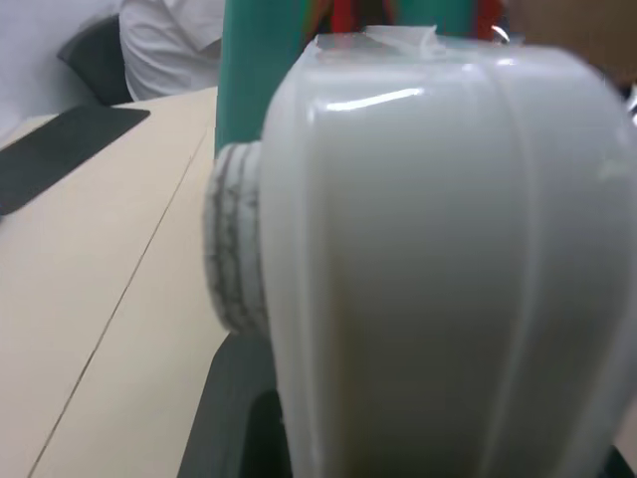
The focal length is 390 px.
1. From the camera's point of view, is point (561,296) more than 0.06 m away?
no
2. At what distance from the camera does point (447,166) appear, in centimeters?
Its depth is about 4 cm.
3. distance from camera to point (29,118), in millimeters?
Close to 691 mm.
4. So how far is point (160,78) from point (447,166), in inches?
Somewhere around 39 in.
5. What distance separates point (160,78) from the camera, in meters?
0.88 m.
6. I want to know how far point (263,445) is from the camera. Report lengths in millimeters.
Maybe 58 mm.
